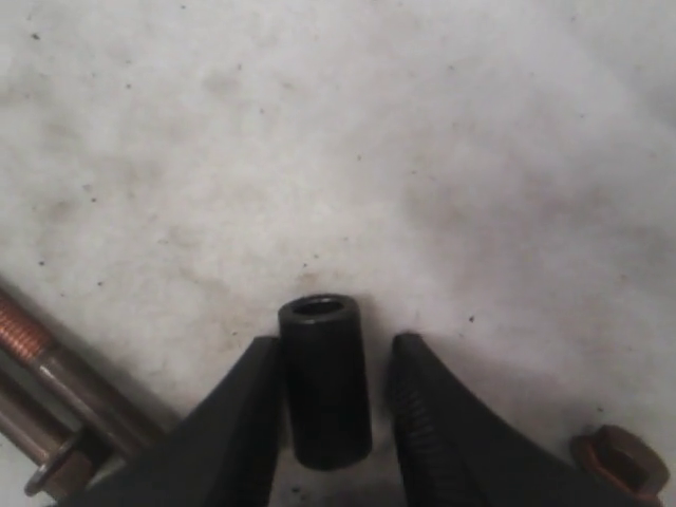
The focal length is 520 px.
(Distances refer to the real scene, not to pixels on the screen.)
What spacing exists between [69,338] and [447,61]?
0.11m

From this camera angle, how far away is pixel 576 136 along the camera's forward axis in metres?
0.11

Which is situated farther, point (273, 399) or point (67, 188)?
point (67, 188)

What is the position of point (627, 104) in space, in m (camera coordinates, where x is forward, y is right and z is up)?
(0.109, 0.061, 0.026)

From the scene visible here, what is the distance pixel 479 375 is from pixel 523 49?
0.07 m

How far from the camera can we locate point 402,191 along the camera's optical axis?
11.6cm

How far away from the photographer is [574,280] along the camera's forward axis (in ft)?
0.38

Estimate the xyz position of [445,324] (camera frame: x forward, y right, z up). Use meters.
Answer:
(0.121, 0.025, -0.022)

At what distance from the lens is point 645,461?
0.359 feet

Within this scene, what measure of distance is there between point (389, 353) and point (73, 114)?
3.60 inches

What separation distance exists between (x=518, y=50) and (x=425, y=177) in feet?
0.11

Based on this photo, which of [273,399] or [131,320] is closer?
[273,399]

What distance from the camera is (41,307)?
0.13 meters

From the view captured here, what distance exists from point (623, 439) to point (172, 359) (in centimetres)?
10.4

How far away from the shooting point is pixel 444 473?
77mm

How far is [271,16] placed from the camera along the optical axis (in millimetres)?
112

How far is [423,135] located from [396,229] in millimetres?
22

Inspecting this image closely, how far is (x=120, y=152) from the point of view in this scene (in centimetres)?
11.9

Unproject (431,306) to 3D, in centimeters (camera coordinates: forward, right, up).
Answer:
(12.0, 2.1, -1.8)

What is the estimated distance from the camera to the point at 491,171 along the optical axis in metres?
0.11
